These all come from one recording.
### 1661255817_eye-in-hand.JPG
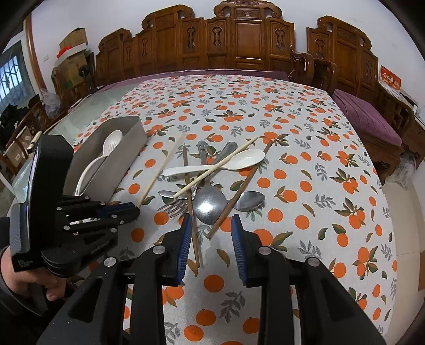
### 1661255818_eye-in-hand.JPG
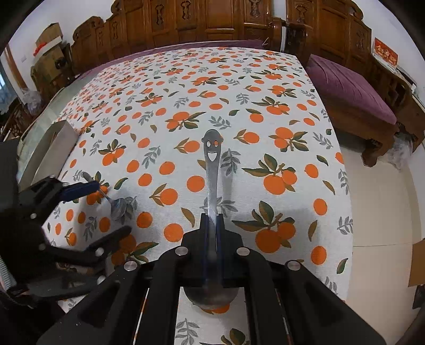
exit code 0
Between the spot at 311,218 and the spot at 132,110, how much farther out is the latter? 129 mm
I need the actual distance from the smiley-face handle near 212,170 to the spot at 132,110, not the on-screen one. 255 mm
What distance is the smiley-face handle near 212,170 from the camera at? 142 mm
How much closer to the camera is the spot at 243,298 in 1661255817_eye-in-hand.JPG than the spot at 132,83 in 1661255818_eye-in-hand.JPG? 222 mm
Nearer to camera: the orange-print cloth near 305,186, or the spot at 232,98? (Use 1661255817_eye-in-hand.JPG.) The orange-print cloth near 305,186
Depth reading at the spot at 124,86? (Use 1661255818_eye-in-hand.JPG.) 361 mm
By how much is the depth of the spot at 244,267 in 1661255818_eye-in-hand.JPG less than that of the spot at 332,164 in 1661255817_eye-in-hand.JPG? 172 mm
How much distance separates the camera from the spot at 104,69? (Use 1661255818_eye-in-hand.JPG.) 539 mm
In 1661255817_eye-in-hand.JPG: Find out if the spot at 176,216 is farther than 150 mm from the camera Yes
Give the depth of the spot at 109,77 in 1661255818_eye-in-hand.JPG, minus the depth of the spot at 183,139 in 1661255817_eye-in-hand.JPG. 127 mm
